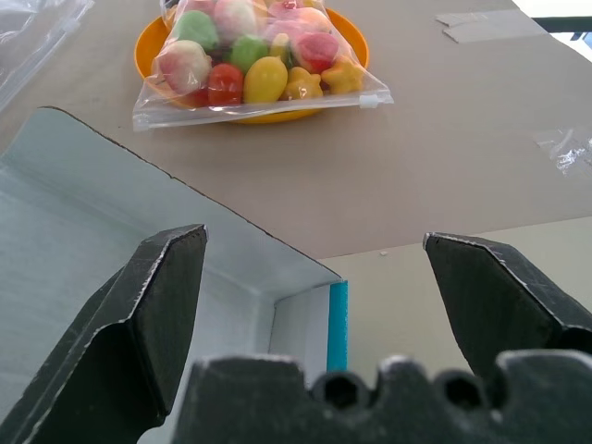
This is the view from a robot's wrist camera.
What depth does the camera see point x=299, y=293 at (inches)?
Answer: 7.5 inches.
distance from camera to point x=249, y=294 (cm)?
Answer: 18.9 centimeters.
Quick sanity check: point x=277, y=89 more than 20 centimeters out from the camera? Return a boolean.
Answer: True
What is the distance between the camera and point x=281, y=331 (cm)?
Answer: 18.3 centimeters.
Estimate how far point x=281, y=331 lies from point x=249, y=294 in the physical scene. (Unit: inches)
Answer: 1.0 inches.
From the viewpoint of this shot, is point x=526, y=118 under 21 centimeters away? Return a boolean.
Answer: False
